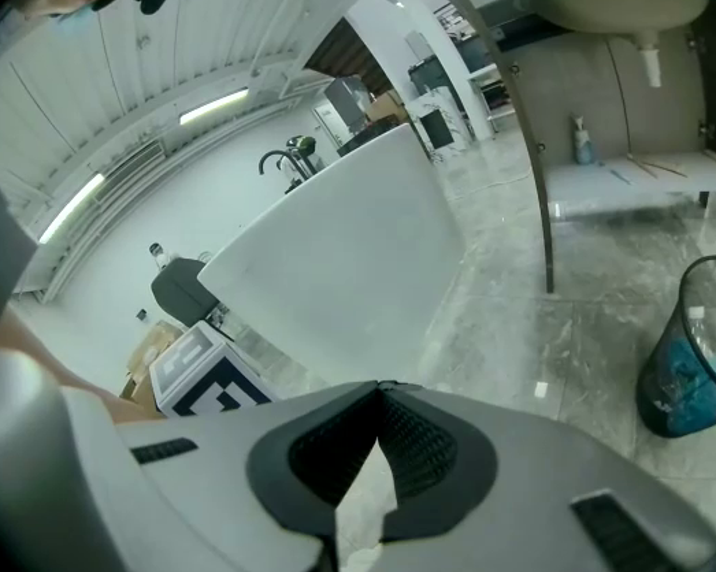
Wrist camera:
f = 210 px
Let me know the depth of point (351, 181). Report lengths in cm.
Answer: 44.9
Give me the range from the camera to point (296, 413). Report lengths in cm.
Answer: 7.2
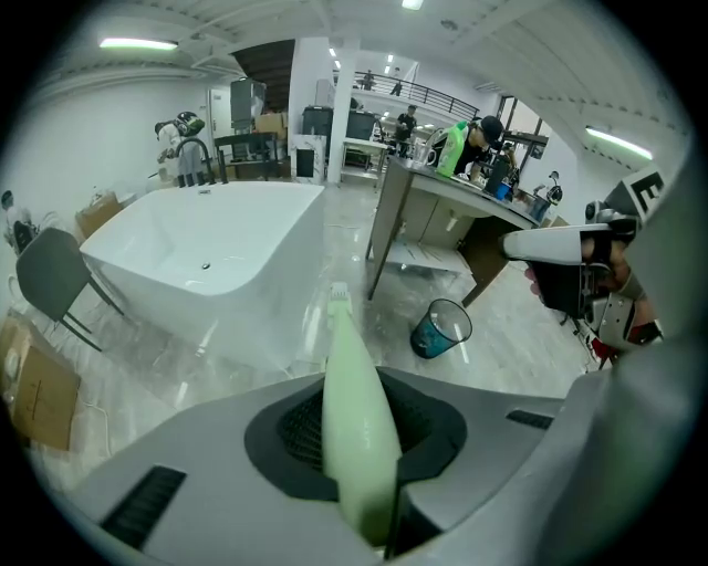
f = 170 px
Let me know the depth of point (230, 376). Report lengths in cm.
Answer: 61.1
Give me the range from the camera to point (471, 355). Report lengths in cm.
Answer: 86.2
